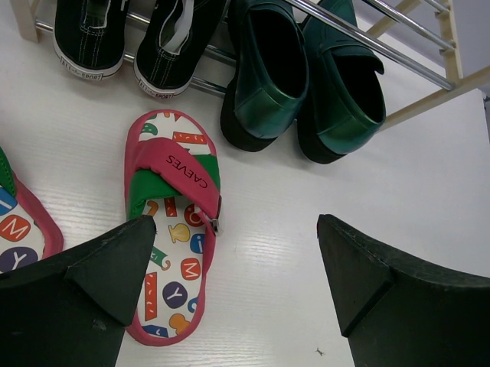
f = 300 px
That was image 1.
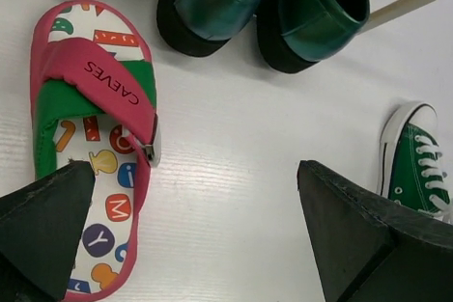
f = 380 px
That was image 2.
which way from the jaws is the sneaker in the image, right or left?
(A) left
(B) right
B
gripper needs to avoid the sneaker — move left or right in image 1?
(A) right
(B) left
A
